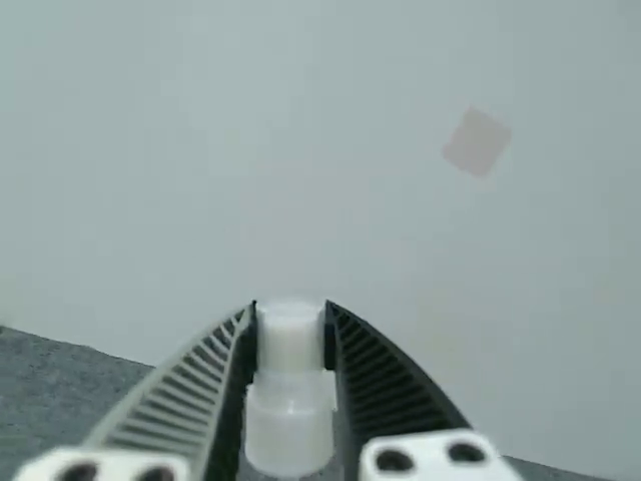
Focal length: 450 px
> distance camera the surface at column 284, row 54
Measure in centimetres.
Looks like 43.3 centimetres.
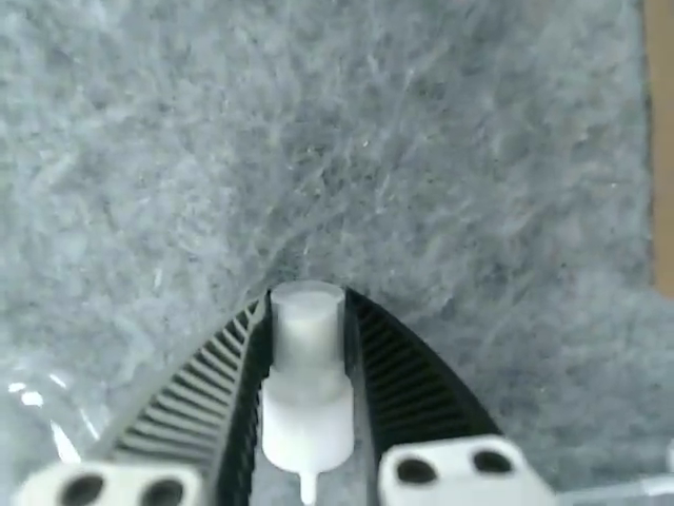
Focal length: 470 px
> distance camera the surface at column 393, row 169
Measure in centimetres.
Looks like 12.3 centimetres.
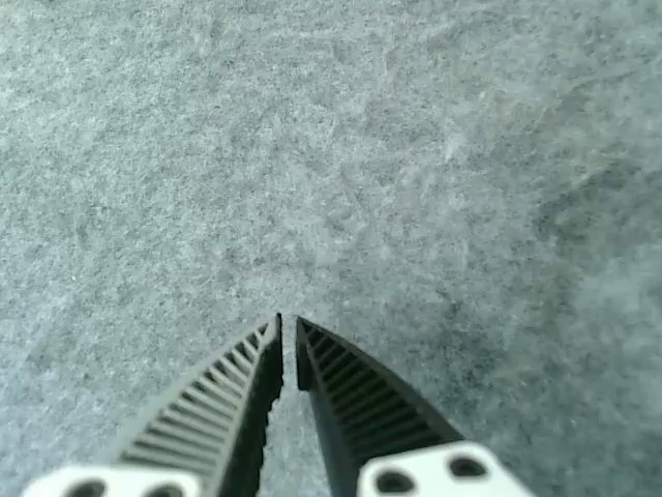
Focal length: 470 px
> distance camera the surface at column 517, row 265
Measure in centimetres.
Looks like 14.8 centimetres.
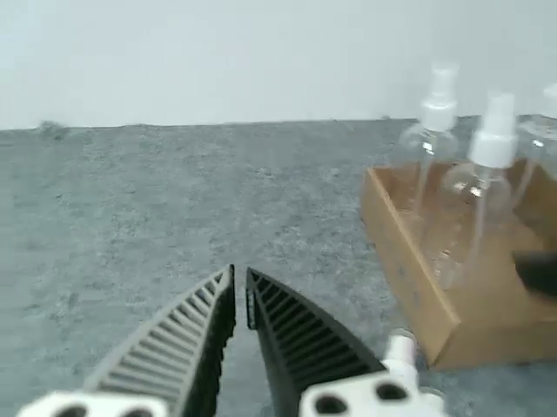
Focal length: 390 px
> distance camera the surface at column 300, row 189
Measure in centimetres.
Looks like 38.4 centimetres.
